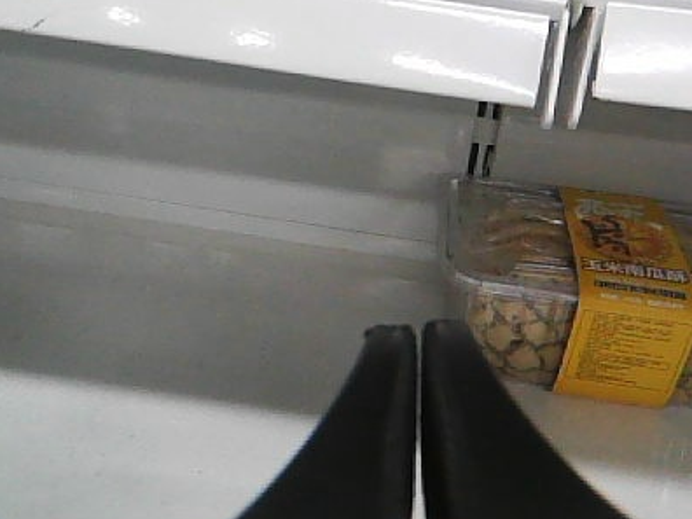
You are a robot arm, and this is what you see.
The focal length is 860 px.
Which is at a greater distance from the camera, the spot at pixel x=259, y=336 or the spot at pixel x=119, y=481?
The spot at pixel x=259, y=336.

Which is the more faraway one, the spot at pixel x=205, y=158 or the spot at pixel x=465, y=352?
The spot at pixel x=205, y=158.

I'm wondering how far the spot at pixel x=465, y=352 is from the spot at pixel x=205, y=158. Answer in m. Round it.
0.61 m.

